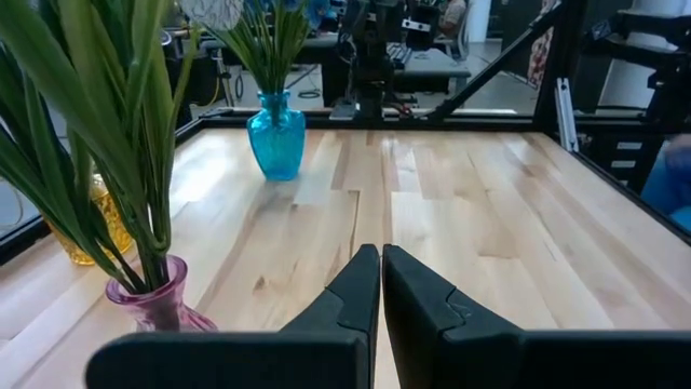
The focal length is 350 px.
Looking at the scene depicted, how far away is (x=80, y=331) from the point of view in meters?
0.286

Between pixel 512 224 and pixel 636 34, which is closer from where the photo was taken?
pixel 512 224

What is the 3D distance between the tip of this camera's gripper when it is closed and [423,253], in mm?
274

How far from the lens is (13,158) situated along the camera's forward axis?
0.421 feet

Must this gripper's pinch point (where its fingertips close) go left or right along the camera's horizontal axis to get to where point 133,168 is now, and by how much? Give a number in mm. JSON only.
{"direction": "left", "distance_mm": 89}

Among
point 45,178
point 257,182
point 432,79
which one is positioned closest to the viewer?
point 45,178

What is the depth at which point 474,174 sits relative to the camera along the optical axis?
54.2cm

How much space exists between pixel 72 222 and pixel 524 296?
331 millimetres

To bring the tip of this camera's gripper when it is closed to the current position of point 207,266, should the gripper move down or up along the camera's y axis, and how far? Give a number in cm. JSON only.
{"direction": "down", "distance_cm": 5.1}

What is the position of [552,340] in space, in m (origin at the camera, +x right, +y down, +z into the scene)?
(0.021, 0.014, 0.035)

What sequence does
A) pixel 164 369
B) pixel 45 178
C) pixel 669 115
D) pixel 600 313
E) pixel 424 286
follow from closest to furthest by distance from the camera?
1. pixel 164 369
2. pixel 424 286
3. pixel 45 178
4. pixel 600 313
5. pixel 669 115

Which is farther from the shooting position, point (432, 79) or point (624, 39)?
point (432, 79)

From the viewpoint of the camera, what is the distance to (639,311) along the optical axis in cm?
29.6

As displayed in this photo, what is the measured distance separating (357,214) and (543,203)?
0.812 ft

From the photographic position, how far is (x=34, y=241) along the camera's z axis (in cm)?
39.4

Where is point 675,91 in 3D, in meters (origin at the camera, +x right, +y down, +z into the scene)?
(0.630, -0.205, 0.668)

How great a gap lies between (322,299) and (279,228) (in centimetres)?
35.7

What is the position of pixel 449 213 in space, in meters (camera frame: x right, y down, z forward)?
(0.128, 0.020, 0.442)

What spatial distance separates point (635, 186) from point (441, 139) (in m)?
0.445

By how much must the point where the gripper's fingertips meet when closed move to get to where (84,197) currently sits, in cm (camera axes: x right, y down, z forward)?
(-12.0, -1.9, 3.4)

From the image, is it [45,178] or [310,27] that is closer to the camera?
[45,178]

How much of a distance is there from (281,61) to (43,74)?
1.266ft

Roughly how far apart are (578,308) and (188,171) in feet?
1.807

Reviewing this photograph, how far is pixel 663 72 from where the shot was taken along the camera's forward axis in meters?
0.674

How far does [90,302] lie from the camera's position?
0.315 metres

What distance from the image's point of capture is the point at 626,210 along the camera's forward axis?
0.441 m

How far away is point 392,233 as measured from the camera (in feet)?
1.329
